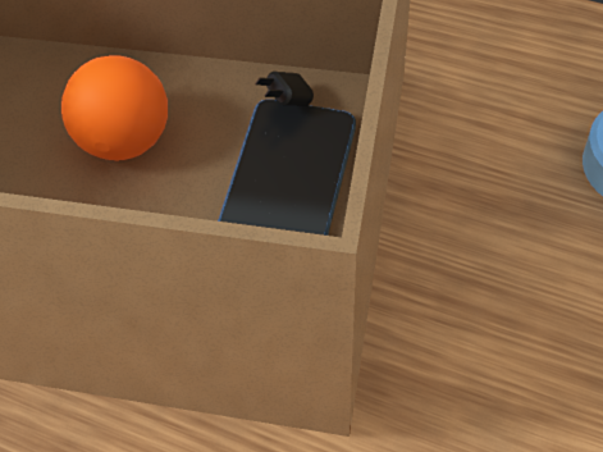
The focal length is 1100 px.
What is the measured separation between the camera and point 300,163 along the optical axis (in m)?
0.798

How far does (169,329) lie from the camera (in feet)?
2.015

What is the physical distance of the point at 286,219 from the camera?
2.534 feet

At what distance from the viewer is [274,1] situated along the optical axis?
0.801 m

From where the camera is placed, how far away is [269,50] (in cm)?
84.7

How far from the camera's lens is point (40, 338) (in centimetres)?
65.6

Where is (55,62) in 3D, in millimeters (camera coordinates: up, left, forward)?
(131, 196, 868)

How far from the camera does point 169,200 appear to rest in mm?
793

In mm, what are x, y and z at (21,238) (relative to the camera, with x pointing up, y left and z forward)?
(-7, 143, 555)

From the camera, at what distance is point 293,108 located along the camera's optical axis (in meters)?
0.826

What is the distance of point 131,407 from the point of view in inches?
27.96

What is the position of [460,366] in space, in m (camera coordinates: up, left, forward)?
(-0.090, -0.102, 0.722)
